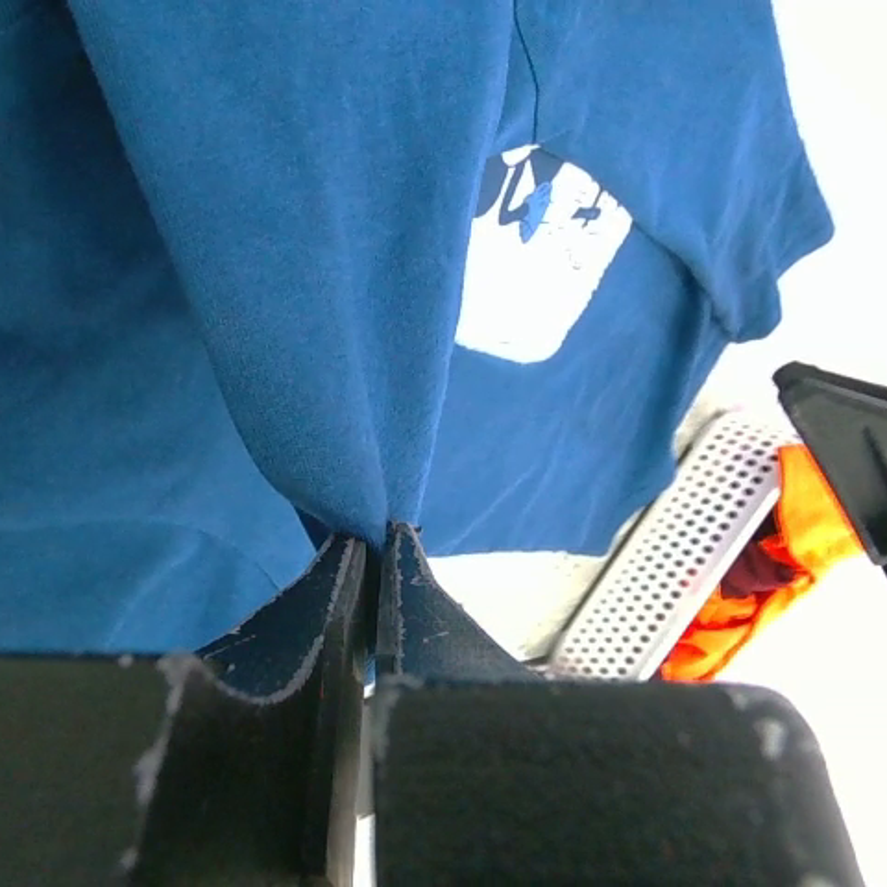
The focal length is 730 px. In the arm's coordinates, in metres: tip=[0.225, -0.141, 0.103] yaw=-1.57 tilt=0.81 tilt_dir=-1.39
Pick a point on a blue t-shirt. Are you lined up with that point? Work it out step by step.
Blue t-shirt: pixel (122, 355)
Where the gripper would land if lowered vertically: (153, 354)
Offset right in the picture ≈ -0.008 m
Offset up in the picture ≈ 0.004 m
Picture right, in the arm's axes = (cos(yaw), sin(yaw)) = (cos(-1.57), sin(-1.57)) = (0.001, -1.000)
Picture up, in the arm's axes = (-sin(yaw), cos(yaw)) = (1.000, 0.001)
Move = offset right × picture right + offset up × picture up = -0.008 × (0.001, -1.000) + 0.004 × (1.000, 0.001) = (0.004, 0.008) m
New position = tip + move = (0.225, -0.141) + (0.004, 0.008) = (0.229, -0.133) m
Length of the move = √(0.004² + 0.008²) = 0.009 m
Lined up (within 0.02 m)? 0.009 < 0.02, so yes
